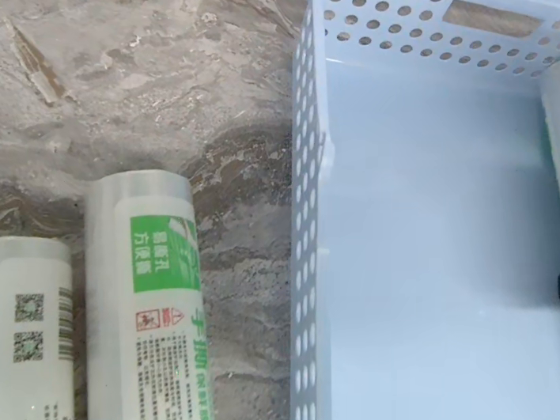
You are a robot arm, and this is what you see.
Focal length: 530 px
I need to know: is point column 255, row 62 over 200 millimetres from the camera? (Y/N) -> Y
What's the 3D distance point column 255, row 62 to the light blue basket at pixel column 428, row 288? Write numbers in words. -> One hundred sixty-eight millimetres
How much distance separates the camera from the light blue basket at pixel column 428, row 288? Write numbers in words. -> Three hundred six millimetres
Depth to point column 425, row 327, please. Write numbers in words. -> Two hundred ninety-eight millimetres
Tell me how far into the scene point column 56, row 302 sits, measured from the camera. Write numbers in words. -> Two hundred thirty-one millimetres
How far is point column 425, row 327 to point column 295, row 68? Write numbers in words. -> One hundred sixty-five millimetres
